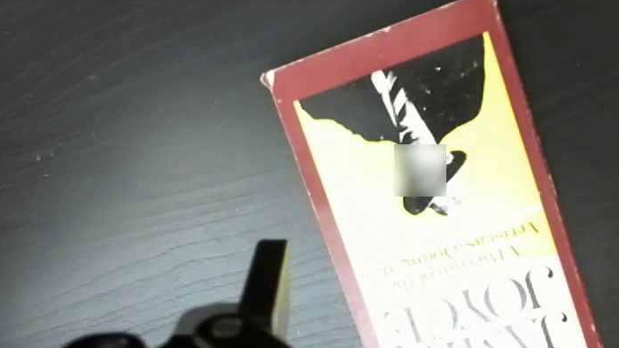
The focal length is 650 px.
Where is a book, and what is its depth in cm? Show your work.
Location: (454, 260)
Edges: (328, 249), (551, 179)
Size in the image = √((551 - 328)² + (249 - 179)²) = 234 px
Physical size ≈ 11.0 cm
Depth = focal length · physical size / size in the image = 650 · 11.0 / 234 = 30.6 cm
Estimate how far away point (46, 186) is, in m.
0.33
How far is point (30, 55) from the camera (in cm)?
32.3
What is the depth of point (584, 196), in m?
0.30
